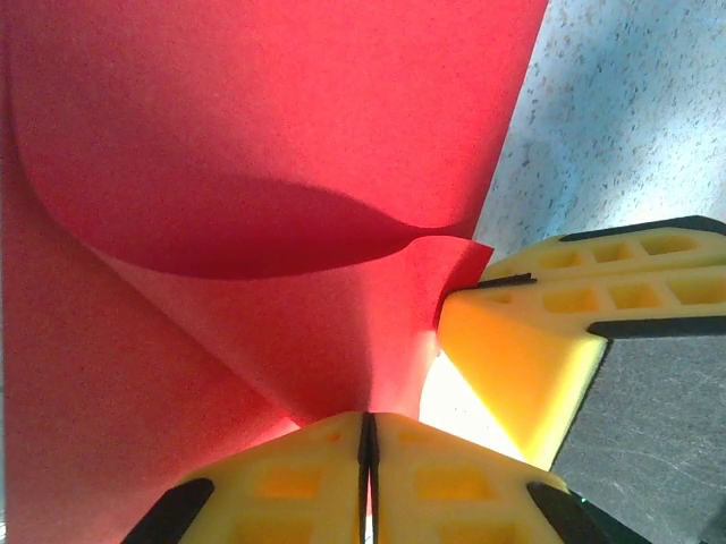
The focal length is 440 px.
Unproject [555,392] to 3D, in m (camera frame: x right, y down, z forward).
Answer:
(0.037, 0.023, 0.084)

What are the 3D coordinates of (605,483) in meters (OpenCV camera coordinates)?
(0.049, 0.043, 0.089)

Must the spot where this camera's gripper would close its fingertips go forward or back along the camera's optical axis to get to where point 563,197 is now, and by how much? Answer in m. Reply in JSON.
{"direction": "forward", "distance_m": 0.052}

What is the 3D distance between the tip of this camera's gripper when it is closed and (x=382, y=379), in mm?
14

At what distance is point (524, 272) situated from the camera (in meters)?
0.109

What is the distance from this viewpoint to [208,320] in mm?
69

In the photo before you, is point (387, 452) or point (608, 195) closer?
point (387, 452)

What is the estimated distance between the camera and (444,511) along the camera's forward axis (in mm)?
58

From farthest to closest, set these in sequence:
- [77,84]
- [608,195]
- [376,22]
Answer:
[608,195]
[376,22]
[77,84]

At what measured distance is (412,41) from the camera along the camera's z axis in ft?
0.253

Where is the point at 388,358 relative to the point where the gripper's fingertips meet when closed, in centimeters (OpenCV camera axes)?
(0.5, -1.4, 0.8)

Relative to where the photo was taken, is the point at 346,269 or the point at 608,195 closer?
the point at 346,269

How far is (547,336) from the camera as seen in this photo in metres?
0.084

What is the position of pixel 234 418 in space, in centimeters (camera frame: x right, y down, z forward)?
(-2.5, 2.8, 8.4)

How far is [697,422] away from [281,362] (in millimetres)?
75

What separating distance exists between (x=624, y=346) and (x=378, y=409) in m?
0.055

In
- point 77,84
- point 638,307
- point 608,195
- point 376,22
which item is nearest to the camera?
point 77,84

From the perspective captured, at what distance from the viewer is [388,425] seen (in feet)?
0.266

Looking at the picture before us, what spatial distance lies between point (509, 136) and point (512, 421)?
0.068m

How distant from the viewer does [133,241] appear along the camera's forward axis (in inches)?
2.33

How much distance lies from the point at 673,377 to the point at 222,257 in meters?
0.079

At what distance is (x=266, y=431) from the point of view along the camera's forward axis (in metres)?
0.091

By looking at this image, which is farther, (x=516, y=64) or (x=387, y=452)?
(x=516, y=64)

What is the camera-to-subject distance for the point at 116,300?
61mm

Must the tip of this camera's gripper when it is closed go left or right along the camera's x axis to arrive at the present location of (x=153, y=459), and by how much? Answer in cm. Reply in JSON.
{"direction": "left", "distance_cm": 3.8}

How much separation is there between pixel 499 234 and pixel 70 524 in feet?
0.378
